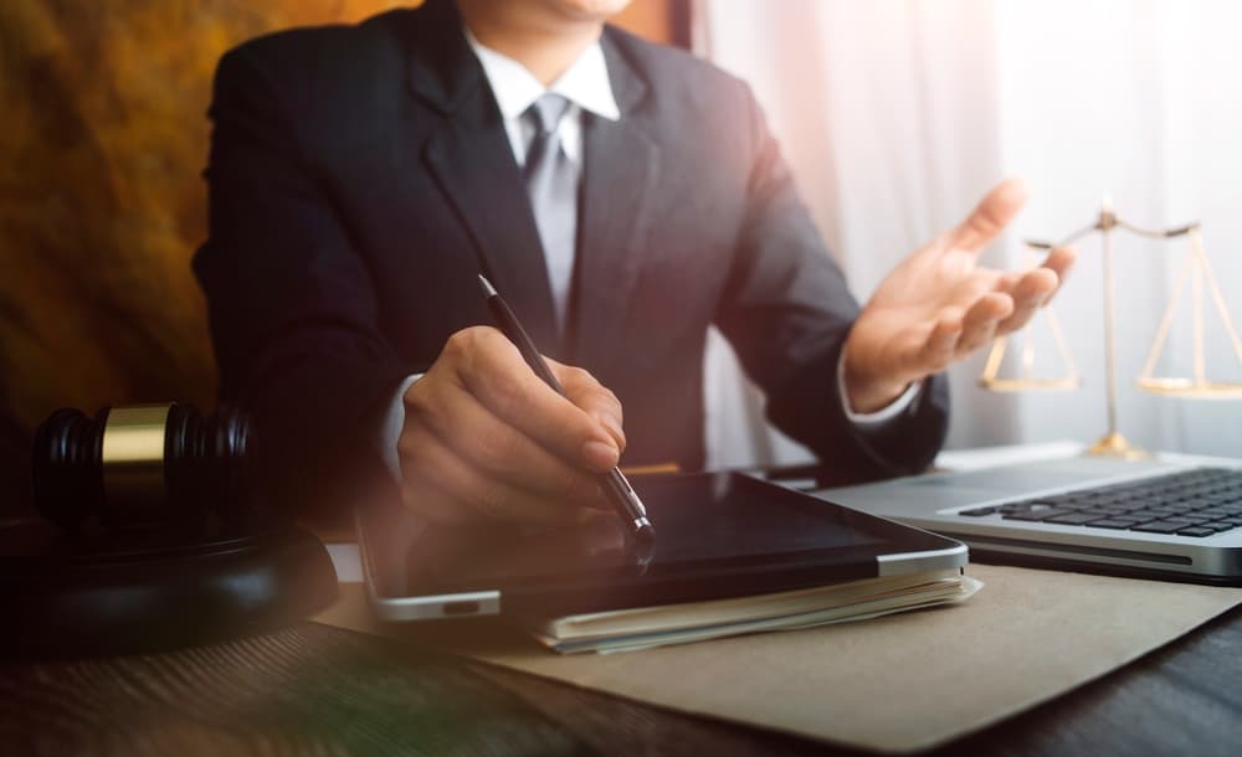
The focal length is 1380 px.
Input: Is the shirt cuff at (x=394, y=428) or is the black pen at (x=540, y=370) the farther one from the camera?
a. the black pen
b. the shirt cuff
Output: b.
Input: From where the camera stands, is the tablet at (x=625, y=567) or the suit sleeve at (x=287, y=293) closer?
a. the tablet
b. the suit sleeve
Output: a.
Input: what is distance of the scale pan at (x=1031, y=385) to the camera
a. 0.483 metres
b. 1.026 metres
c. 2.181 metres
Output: b.
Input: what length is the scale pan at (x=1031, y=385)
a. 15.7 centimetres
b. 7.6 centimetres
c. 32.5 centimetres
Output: b.
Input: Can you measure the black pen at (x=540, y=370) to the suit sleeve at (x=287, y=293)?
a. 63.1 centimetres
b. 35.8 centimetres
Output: b.
